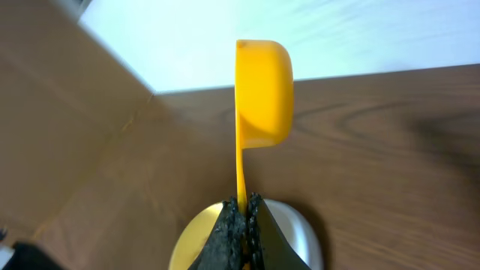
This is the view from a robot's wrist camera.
fingertips—the yellow scoop @ [262, 85] distance (metres)? Round it. Digits only.
0.06
